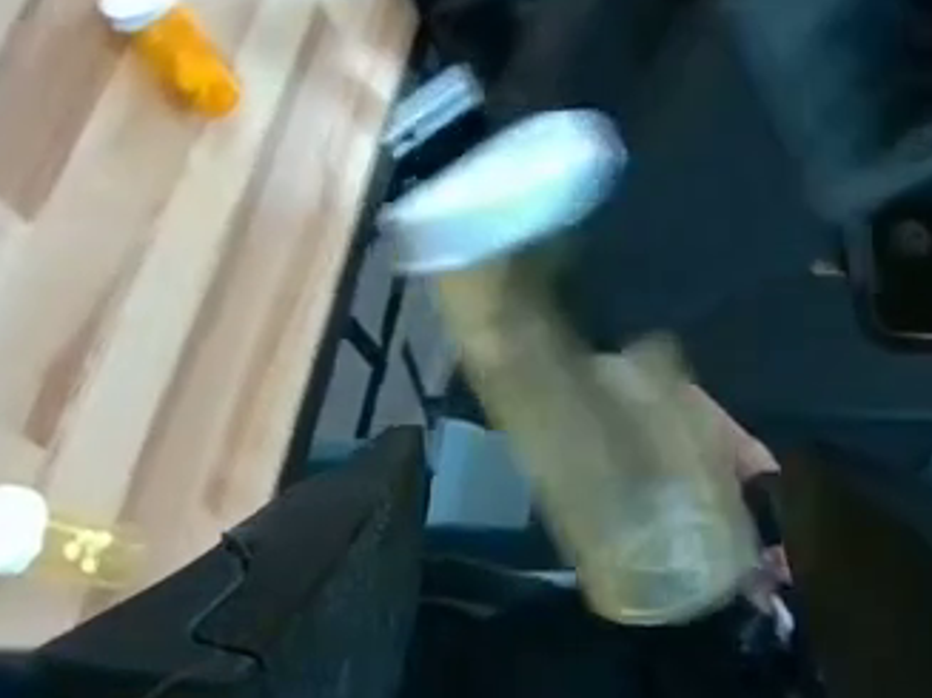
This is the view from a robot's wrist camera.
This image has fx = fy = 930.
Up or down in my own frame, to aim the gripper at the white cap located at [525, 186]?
It's up in the gripper's frame.
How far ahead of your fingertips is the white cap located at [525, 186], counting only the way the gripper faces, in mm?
Close to 5 mm.
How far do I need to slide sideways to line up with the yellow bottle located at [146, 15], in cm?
Close to 15.5 cm to the left.
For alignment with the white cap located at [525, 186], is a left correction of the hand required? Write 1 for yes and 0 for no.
1
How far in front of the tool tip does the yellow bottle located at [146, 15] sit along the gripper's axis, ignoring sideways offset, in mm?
About 259 mm, forward only.
